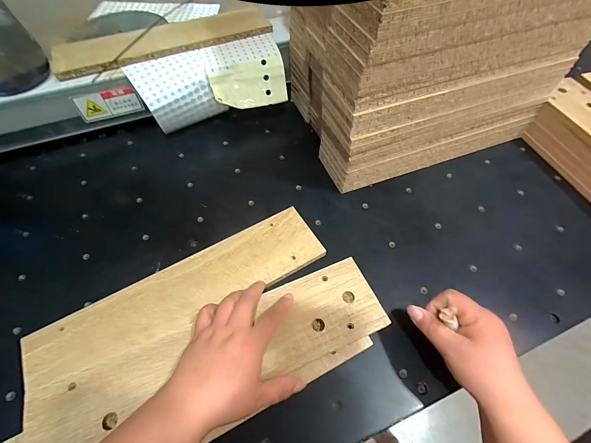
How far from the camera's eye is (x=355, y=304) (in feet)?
1.127

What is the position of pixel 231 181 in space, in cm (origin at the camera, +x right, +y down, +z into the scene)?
(-10.8, -6.7, 48.9)

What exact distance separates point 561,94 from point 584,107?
4.0 centimetres

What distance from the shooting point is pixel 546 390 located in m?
1.132

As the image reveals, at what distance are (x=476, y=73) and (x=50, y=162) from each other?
0.659 m

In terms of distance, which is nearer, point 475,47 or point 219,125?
point 475,47

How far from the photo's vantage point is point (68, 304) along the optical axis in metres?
0.415

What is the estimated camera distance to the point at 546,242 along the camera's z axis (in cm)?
43.8

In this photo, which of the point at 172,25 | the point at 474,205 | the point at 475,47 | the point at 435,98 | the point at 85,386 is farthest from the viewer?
the point at 172,25

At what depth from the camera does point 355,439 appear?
1.015 ft

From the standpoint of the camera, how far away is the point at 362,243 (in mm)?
432

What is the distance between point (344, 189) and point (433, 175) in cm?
16.1

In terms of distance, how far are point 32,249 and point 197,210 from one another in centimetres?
22.9

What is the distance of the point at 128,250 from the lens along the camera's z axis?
0.411 m

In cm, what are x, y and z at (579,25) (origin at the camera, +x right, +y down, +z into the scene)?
(37.1, -25.6, 39.2)

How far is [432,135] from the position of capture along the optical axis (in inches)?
17.74

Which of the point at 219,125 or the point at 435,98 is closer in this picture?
the point at 435,98

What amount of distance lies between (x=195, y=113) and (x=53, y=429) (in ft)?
1.505

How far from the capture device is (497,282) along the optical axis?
0.404 meters

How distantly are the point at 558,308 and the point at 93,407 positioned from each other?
54.6 centimetres

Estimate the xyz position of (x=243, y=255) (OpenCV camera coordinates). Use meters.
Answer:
(-0.072, 0.046, 0.398)

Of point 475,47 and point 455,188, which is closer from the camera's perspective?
point 475,47

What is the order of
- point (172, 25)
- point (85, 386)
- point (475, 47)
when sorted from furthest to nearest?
1. point (172, 25)
2. point (475, 47)
3. point (85, 386)
